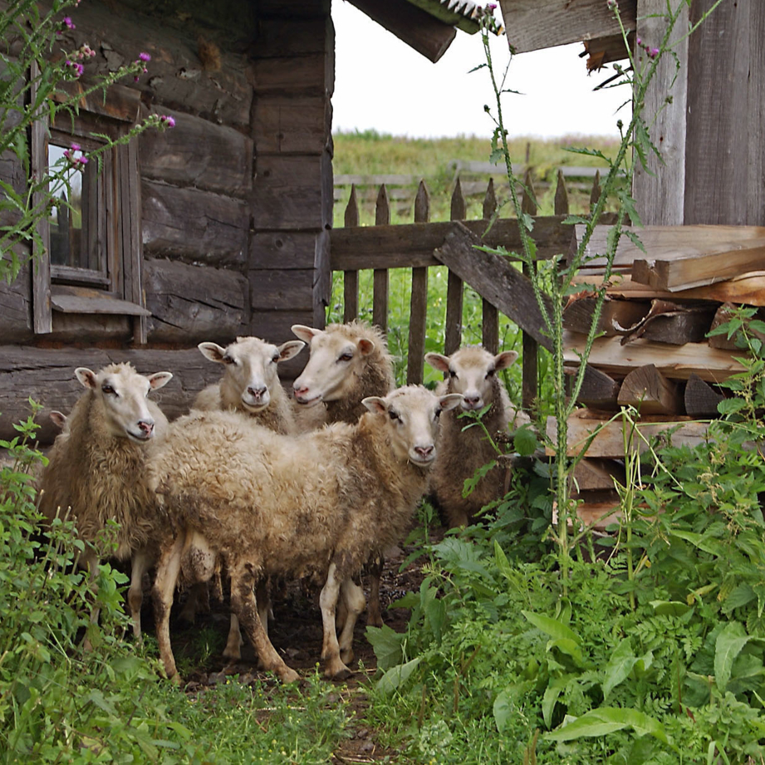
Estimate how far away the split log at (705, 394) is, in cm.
466.0
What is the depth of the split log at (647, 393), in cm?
475.8
